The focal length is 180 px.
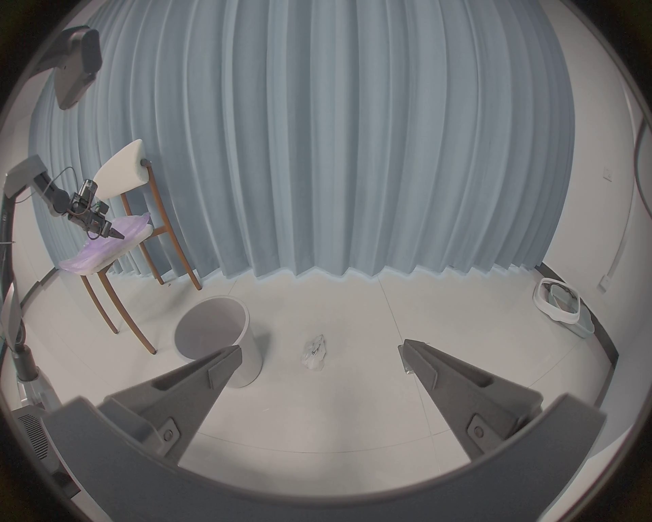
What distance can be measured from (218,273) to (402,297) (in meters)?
1.063

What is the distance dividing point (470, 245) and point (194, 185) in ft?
5.009

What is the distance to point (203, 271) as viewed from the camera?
901 millimetres

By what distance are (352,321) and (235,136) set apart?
878 mm

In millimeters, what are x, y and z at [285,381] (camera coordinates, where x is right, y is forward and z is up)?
(-127, 495, -389)

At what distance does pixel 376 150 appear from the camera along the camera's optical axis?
62.8 cm

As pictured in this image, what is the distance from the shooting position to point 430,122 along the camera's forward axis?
1.784ft

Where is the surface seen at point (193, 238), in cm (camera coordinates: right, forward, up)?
(-69.9, 79.7, 12.4)

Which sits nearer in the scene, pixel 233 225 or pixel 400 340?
pixel 400 340

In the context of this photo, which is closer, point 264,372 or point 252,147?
point 264,372

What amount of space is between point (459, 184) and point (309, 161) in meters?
0.712

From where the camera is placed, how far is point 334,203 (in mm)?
732

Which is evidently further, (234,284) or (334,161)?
(234,284)

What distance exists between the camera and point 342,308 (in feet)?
2.517

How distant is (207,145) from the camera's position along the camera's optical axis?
1.934 ft

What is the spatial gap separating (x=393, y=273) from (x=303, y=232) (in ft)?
1.805

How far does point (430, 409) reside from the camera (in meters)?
0.384

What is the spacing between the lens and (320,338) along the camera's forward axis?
0.542 metres

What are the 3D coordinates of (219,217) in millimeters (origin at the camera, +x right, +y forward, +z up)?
(-512, 763, 214)

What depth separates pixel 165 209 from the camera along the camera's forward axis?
2.143 feet

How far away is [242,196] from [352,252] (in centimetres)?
59.0
